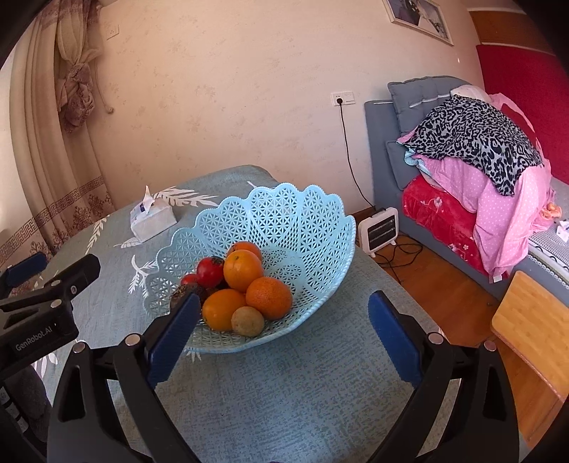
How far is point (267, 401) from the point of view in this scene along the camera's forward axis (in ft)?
0.396

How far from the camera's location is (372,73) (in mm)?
1145

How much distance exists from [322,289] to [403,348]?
10.9cm

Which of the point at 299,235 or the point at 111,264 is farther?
the point at 111,264

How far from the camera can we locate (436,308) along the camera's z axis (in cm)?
82.9

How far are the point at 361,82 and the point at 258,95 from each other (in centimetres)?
72.9

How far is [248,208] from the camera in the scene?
0.290m

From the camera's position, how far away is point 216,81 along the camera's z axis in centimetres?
94.6

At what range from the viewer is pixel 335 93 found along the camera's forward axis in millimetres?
1164

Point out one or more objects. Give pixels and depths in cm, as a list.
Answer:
- basket (302,221): 25.5 cm

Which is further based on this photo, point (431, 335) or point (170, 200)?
point (170, 200)

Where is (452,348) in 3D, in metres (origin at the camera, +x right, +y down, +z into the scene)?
(0.063, 0.042, 0.053)

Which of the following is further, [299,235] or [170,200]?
[170,200]

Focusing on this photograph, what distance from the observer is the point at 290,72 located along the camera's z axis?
1.032m

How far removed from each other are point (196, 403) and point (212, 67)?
1.336m

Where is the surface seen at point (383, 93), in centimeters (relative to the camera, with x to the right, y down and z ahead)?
(73.9, -102.4, 123.2)

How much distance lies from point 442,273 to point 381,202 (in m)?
0.708

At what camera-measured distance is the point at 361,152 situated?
4.565 feet
